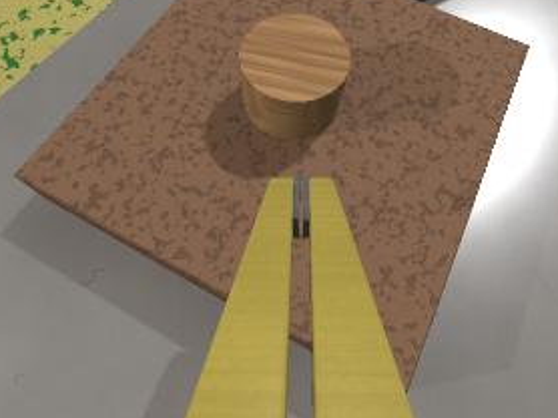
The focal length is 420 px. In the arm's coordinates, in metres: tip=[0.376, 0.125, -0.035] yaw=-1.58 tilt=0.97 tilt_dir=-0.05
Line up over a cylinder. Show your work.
Cylinder: at (294, 75)
Spot straight below the gripper: (295, 224)
Gap right in the image ≈ -0.002 m
Gap up in the image ≈ 0.041 m
Image right, in the arm's axes = (cos(yaw), sin(yaw)) = (cos(-1.58), sin(-1.58)) = (-0.009, -1.000)
Image up, in the arm's axes = (-sin(yaw), cos(yaw)) = (1.000, -0.009)
Move = gap right × image right + gap up × image up = -0.002 × (-0.009, -1.000) + 0.041 × (1.000, -0.009) = (0.041, 0.002) m
Target = tip + move = (0.376, 0.125) + (0.041, 0.002) = (0.417, 0.127) m
Distance to move = √(0.041² + 0.002²) = 0.041 m
Lined up already (within 0.02 m)? 0.041 ≥ 0.02, so no
